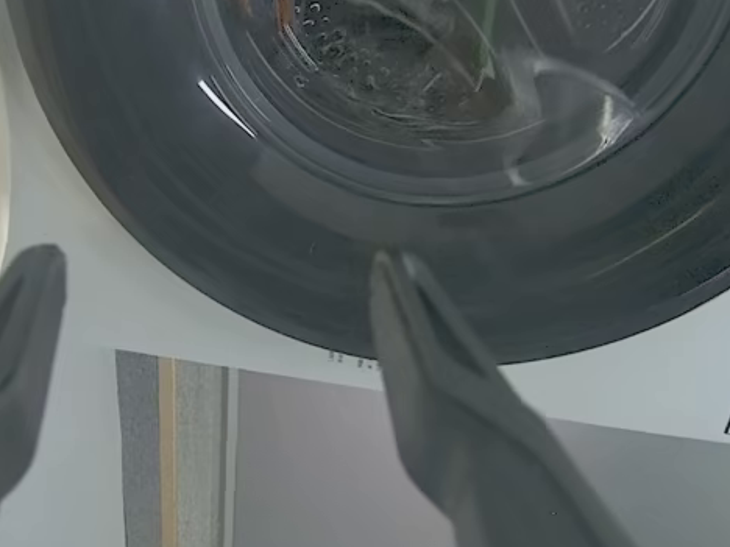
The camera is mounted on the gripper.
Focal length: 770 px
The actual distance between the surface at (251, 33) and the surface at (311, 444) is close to 53.5 inches.
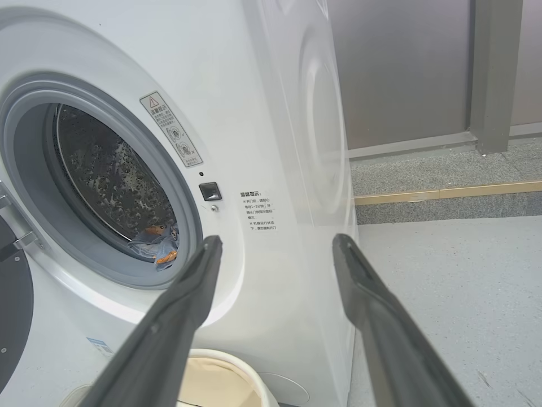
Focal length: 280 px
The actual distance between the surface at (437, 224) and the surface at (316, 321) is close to 28.9 inches.
